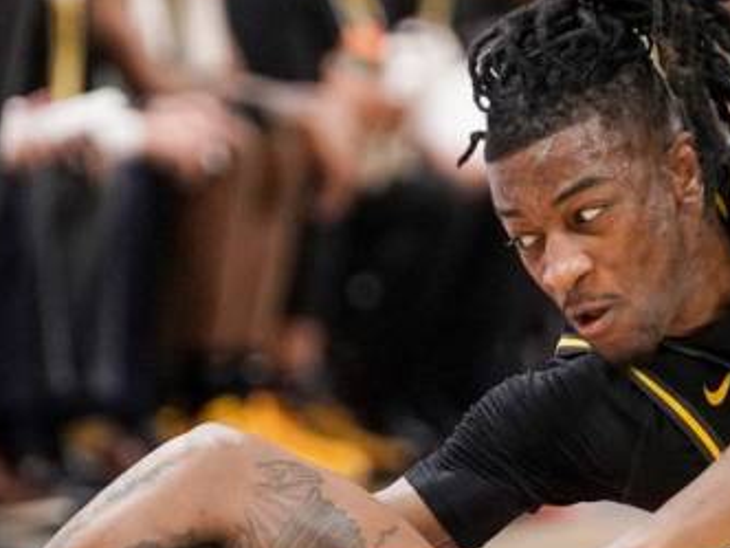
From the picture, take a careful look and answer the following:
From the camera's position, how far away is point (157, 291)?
48.5 feet

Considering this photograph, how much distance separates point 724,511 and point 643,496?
1098 mm

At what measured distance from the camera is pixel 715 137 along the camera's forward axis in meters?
6.17

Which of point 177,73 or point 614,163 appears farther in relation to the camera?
point 177,73

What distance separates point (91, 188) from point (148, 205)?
50 cm

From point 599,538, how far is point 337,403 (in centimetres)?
374

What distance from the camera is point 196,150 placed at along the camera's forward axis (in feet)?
46.9

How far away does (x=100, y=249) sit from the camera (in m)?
14.3

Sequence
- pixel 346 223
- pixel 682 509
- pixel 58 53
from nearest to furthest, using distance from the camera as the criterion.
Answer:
pixel 682 509 < pixel 58 53 < pixel 346 223

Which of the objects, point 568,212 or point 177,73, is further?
point 177,73

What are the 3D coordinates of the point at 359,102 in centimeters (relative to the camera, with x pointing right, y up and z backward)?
(-2, 54, -1585)

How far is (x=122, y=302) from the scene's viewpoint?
1452 cm

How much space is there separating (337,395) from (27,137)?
3.37 m

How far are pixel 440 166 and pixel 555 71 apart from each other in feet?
34.1

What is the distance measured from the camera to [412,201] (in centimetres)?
1657

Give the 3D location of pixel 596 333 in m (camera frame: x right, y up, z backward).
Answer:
(0.28, -0.07, -6.06)

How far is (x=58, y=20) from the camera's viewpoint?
14.0 m

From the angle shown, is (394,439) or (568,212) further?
(394,439)

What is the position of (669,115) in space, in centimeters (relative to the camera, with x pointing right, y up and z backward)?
(37, 19, -613)

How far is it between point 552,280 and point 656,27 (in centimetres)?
36

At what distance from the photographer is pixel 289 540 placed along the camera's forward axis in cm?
586

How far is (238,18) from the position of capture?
51.2ft

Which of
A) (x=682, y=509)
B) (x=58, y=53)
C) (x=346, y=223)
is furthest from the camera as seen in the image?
(x=346, y=223)
